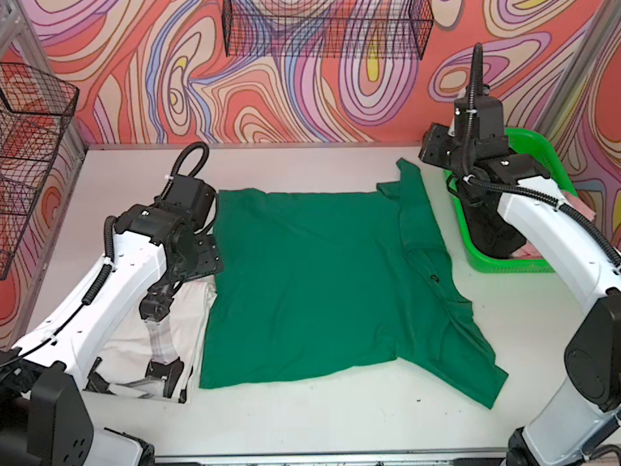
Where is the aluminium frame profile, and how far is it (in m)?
(9, 0), 0.938 m
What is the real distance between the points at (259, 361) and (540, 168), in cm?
57.1
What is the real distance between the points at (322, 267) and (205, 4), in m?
0.598
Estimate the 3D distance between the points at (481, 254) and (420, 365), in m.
0.242
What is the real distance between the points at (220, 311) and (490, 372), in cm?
51.1
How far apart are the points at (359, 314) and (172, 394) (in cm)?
37.0
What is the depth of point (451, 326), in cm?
91.4
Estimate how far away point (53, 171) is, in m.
1.173
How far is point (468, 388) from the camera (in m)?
0.842
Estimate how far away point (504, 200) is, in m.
0.610
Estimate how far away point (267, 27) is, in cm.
104.7
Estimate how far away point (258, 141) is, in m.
1.284
